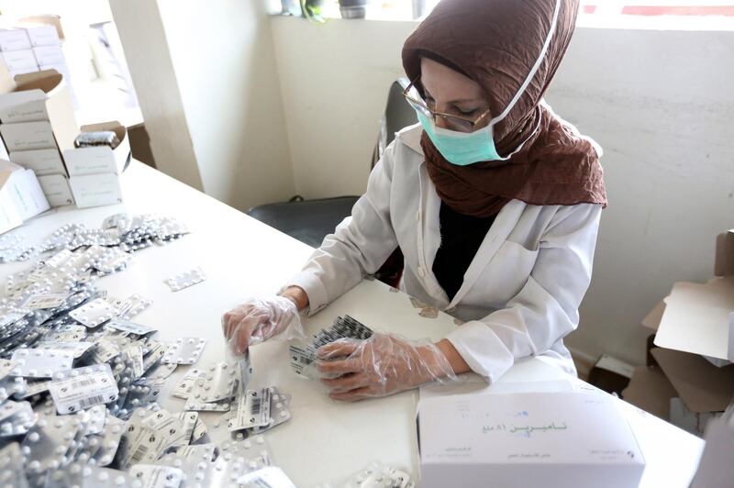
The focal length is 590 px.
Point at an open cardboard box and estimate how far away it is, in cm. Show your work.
Position in the image: (98, 168)
Edges: (84, 207), (114, 121)
Size in the image = sqrt((114 - 84)^2 + (207 - 121)^2) = 91 px
True size ≈ 20.8 cm
Distance = focal length * true size / size in the image = 590 * 20.8 / 91 = 134.9 cm
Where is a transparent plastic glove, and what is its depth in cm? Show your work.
Position in the image: (381, 365)
Edges: (318, 369), (449, 363)
Size in the image = sqrt((449 - 318)^2 + (369 - 363)^2) = 131 px
True size ≈ 17.8 cm
Distance = focal length * true size / size in the image = 590 * 17.8 / 131 = 80.2 cm
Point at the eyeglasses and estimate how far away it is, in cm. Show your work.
Position in the image: (433, 114)
Edges: (403, 94), (475, 127)
Size in the image = sqrt((475 - 403)^2 + (127 - 94)^2) = 79 px
True size ≈ 11.8 cm
Distance = focal length * true size / size in the image = 590 * 11.8 / 79 = 88.1 cm
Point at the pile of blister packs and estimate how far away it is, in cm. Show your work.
Position in the image: (324, 338)
Edges: (291, 364), (361, 322)
Size in the image = sqrt((361 - 291)^2 + (364 - 322)^2) = 82 px
True size ≈ 12.3 cm
Distance = focal length * true size / size in the image = 590 * 12.3 / 82 = 88.5 cm
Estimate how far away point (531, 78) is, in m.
0.808
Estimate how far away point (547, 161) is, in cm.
88.2
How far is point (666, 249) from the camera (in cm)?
131.0
